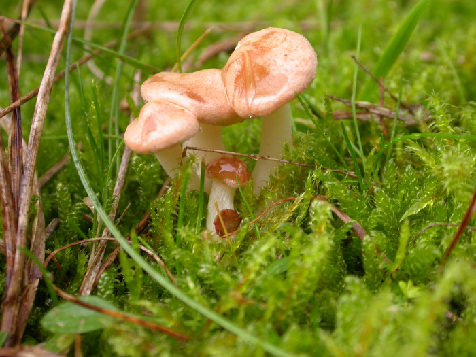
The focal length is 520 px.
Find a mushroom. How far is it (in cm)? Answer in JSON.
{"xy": [269, 86], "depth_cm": 11.0}
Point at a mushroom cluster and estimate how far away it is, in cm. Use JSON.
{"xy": [225, 105], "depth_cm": 11.4}
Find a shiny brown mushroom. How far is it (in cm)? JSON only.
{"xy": [224, 184], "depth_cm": 12.2}
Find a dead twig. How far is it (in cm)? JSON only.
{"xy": [268, 158], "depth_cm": 12.4}
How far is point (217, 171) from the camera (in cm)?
12.0
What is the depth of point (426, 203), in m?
0.12
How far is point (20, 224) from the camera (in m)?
0.11
